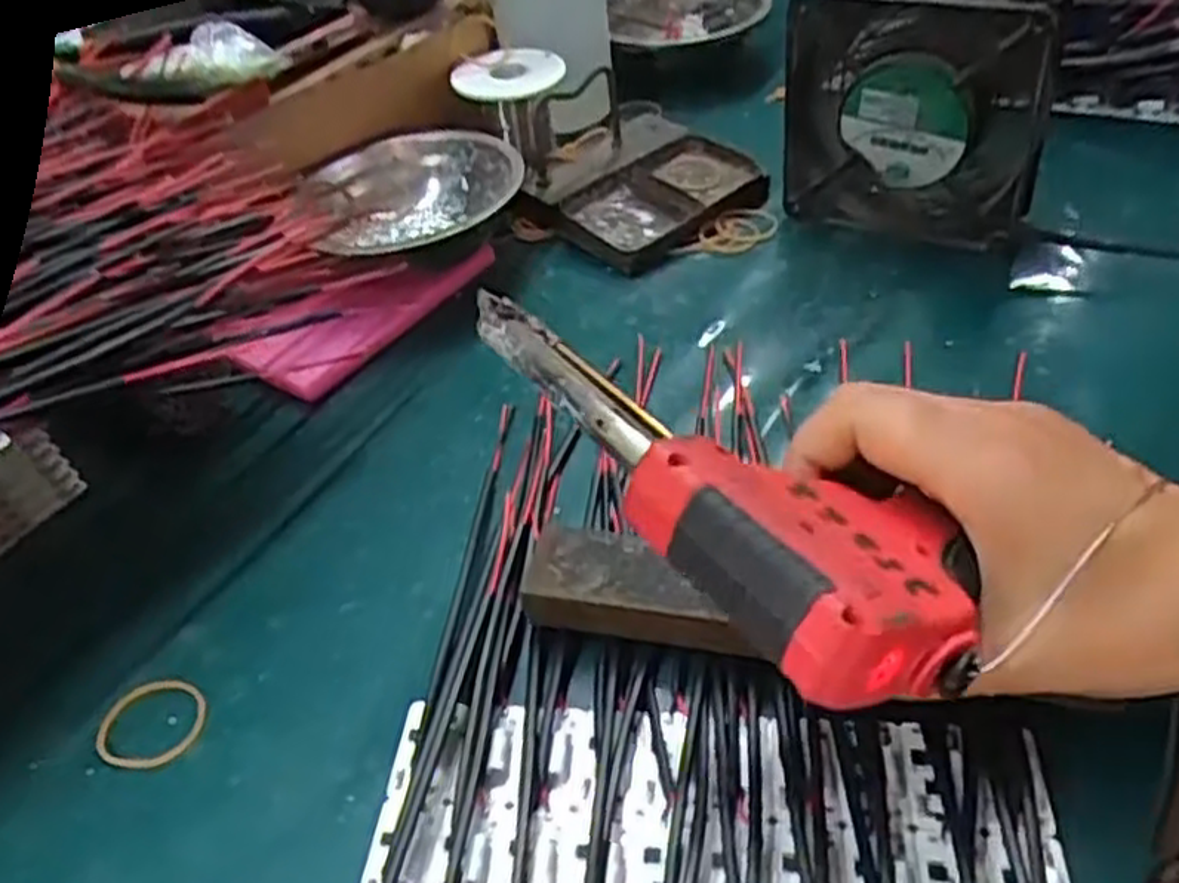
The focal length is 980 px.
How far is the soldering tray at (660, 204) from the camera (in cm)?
55.4
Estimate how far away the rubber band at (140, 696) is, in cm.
33.6
